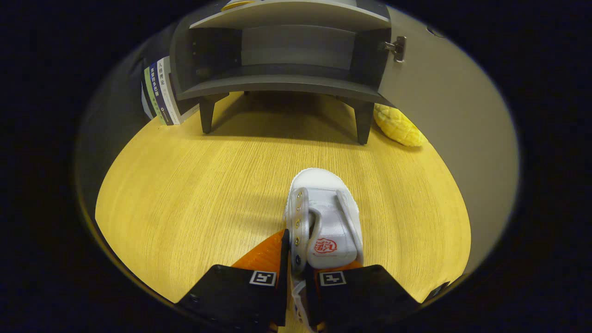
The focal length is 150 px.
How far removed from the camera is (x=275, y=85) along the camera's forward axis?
0.188 m

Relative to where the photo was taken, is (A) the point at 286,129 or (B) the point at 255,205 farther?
(A) the point at 286,129

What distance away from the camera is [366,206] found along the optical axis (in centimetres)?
20.4

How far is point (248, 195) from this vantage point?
208mm

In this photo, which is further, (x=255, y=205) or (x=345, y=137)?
(x=345, y=137)

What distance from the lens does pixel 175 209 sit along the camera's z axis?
180 mm

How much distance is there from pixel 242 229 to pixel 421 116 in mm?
255

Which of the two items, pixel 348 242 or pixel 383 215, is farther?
pixel 383 215

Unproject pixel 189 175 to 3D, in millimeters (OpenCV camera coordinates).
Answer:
(-201, 7, 224)

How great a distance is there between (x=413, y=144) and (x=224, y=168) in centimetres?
41.2

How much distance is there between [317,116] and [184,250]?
416mm

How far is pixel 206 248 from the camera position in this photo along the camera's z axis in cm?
15.1

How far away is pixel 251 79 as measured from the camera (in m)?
0.200

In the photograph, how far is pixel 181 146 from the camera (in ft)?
0.901

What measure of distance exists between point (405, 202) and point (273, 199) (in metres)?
0.217

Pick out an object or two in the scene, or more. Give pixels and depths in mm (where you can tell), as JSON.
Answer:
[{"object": "white shoe", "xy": [324, 218]}, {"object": "wooden counter", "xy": [184, 194], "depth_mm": 199}, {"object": "shoe cabinet", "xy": [286, 55]}]

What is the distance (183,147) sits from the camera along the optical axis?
0.272 metres

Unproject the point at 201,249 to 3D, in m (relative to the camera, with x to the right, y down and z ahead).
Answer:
(-0.134, 0.121, 0.148)
